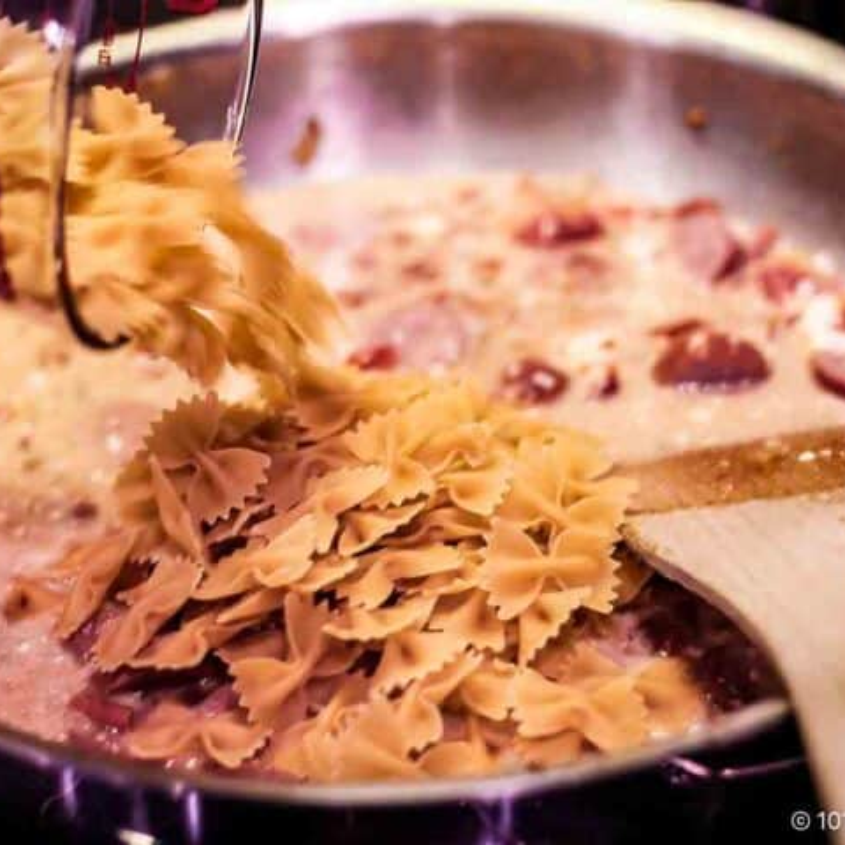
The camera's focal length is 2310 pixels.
Longest visible extent of the sliced sausage at (710, 363) (mm)? Answer: 33
I'd like the distance from the camera to the sliced sausage at (710, 363). In mm, please. Answer: 663
